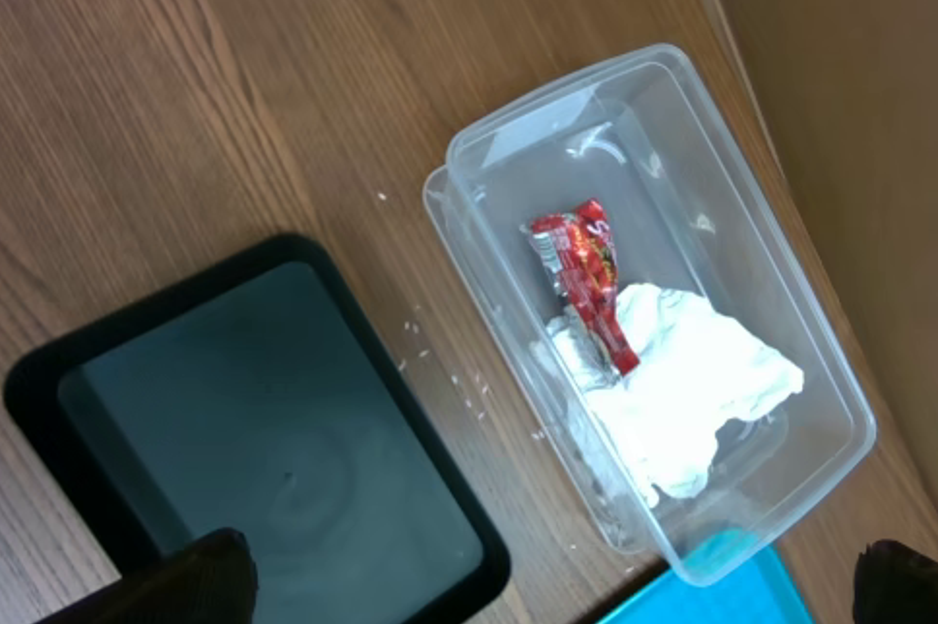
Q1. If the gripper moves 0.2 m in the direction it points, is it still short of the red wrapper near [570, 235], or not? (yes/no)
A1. yes

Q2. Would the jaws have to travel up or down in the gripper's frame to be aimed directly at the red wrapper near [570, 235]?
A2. down

